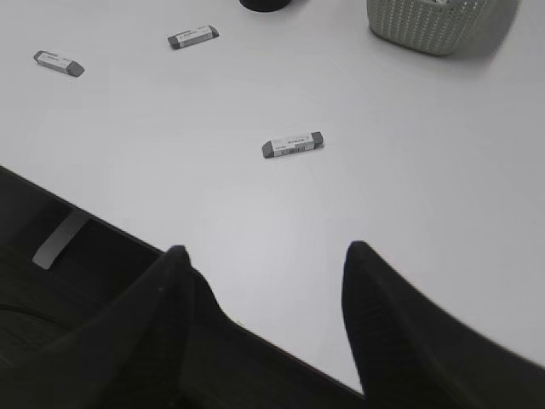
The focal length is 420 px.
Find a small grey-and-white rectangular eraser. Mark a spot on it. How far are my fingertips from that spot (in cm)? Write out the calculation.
Where the fingertips would meet: at (270, 275), depth ~ 12.1 cm
Small grey-and-white rectangular eraser: at (46, 59), depth ~ 51.1 cm
Forward = object depth - fingertip depth = 51.1 - 12.1 = 39.0 cm
Right of the fingertips ~ -27.5 cm
Down from the fingertips ~ -18.2 cm
Straight-line distance = sqrt(forward**2 + right**2 + down**2) = sqrt(39.0**2 + (-27.5)**2 + (-18.2)**2) = 51.1 cm
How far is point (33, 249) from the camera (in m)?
1.163
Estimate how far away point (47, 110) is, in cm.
48.5
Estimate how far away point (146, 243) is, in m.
0.393
